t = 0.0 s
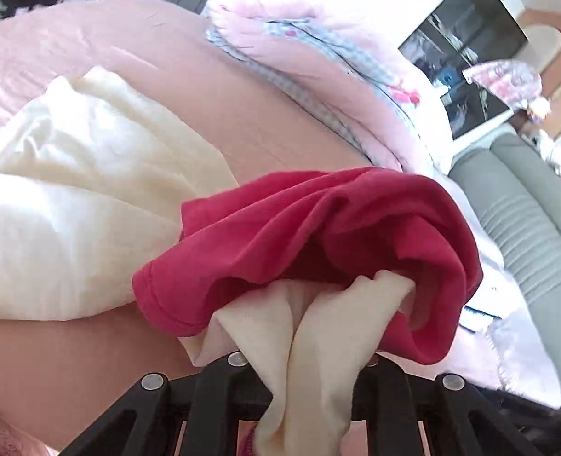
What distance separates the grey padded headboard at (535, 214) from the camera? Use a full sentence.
Relative to the camera, the grey padded headboard at (535, 214) sits at a depth of 960 mm.

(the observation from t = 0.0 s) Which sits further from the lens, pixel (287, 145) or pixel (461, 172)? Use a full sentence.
Out of pixel (461, 172) and pixel (287, 145), the one further from the camera is pixel (461, 172).

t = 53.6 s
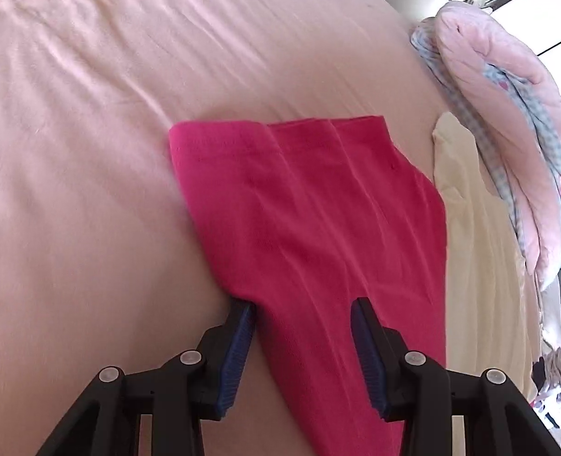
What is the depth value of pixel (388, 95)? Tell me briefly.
The camera is separated from pixel (388, 95) by 321 mm.

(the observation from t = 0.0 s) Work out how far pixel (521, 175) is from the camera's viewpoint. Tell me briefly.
The camera's distance to pixel (521, 175) comes out to 1118 mm.

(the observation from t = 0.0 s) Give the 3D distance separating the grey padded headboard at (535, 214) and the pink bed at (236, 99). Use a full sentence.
The vector from the grey padded headboard at (535, 214) to the pink bed at (236, 99) has a length of 1383 mm.

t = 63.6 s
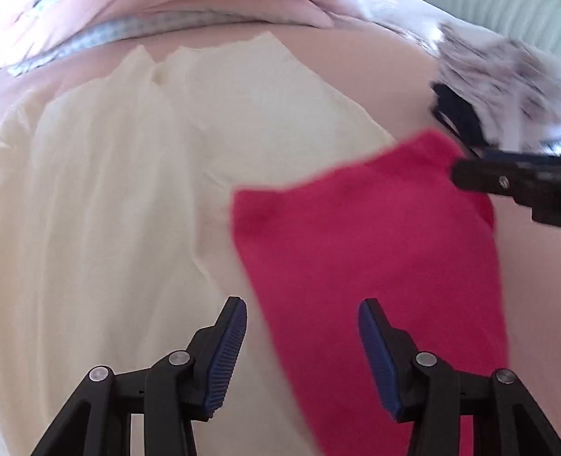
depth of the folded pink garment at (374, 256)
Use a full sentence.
The folded pink garment at (374, 256) is at a depth of 154 mm.

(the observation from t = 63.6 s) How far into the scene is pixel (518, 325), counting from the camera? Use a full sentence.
From where the picture was taken, pixel (518, 325) is about 140 mm away.

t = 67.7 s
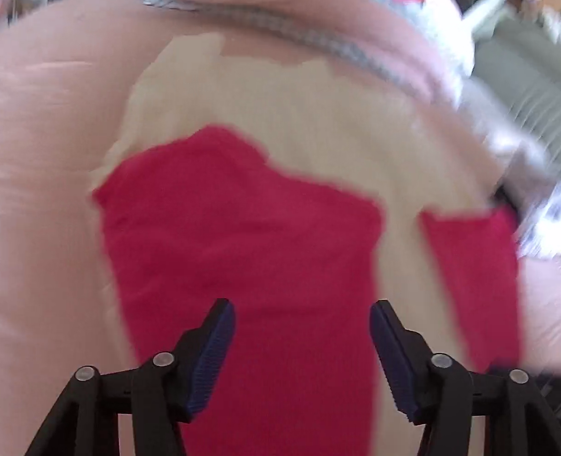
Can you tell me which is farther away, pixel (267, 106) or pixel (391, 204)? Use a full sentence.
Between pixel (267, 106) and pixel (391, 204), the one lying at greater depth is pixel (267, 106).

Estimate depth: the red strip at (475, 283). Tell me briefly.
The depth of the red strip at (475, 283) is 246 mm.

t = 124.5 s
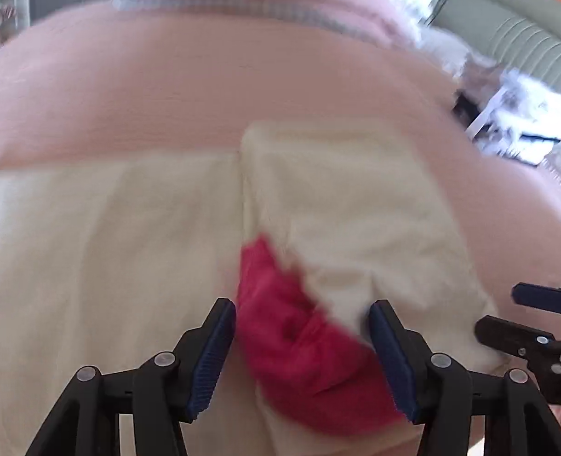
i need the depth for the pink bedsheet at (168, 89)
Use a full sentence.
In this image, the depth of the pink bedsheet at (168, 89) is roughly 287 mm.

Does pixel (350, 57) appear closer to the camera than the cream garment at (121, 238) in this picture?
nope

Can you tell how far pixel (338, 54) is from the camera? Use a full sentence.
Seen from the camera, pixel (338, 54) lies at a depth of 467 mm.

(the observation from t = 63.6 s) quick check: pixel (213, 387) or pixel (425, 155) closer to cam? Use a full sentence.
Comparing pixel (213, 387) and pixel (425, 155), the smaller distance from the camera belongs to pixel (213, 387).

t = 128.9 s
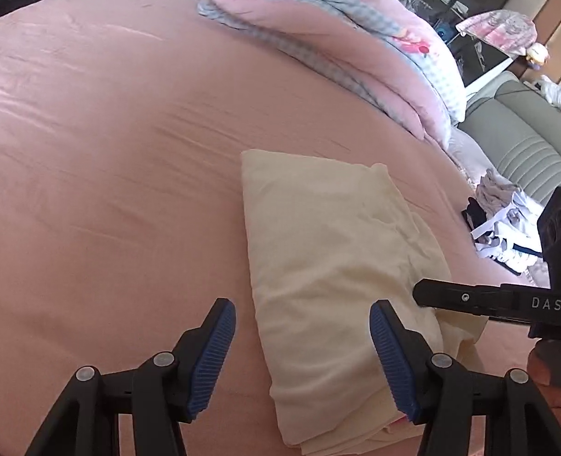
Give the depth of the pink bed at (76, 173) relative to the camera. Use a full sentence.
The range from the camera to the pink bed at (76, 173) is 168 mm.

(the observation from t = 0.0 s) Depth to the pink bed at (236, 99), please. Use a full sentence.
The z-distance from the camera to the pink bed at (236, 99) is 571 mm.

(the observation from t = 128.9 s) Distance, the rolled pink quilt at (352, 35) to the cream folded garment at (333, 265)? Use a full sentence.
Measured point to point, the rolled pink quilt at (352, 35) and the cream folded garment at (333, 265) are 713 mm apart.

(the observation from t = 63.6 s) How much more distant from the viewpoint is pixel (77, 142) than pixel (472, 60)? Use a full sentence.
Along the depth axis, pixel (77, 142) lies beyond pixel (472, 60) by 36 mm.

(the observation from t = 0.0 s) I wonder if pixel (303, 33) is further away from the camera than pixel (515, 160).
nope

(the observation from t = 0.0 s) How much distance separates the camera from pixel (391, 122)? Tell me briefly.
In camera coordinates, pixel (391, 122) has a depth of 733 mm.

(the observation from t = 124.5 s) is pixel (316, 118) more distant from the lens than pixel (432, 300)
yep

